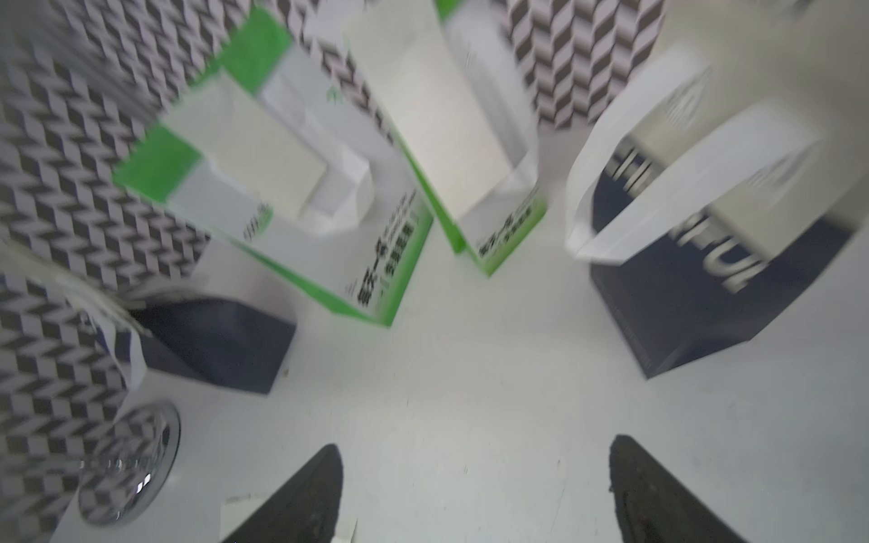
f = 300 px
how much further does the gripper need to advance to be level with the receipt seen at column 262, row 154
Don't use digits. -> Twenty-five centimetres
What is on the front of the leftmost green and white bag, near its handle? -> A pale slip of paper is on the front of the bag.
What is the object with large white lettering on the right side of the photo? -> It is a dark blue and beige carrier bag with white handles.
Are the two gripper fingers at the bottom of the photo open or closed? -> Open, spread apart
